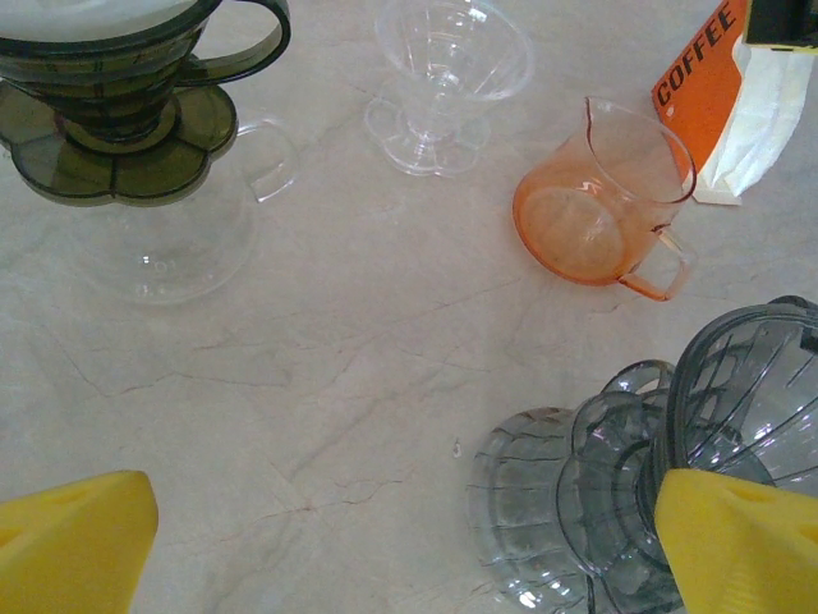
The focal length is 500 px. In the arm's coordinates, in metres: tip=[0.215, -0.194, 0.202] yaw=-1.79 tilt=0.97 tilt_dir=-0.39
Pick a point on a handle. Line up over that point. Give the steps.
Handle: pixel (225, 69)
Where the gripper would land: (315, 547)
Offset right in the picture ≈ -0.062 m
Offset up in the picture ≈ 0.171 m
Picture right, in the arm's axes = (cos(yaw), sin(yaw)) = (cos(-1.79), sin(-1.79)) = (-0.217, -0.976)
Picture up, in the arm's axes = (-sin(yaw), cos(yaw)) = (0.976, -0.217)
Move = offset right × picture right + offset up × picture up = -0.062 × (-0.217, -0.976) + 0.171 × (0.976, -0.217) = (0.180, 0.023) m
Target = tip + move = (0.215, -0.194) + (0.180, 0.023) = (0.395, -0.171) m
Length of the move = √(0.180² + 0.023²) = 0.181 m
Lined up to begin with (within 0.02 m)? 0.181 ≥ 0.02, so no
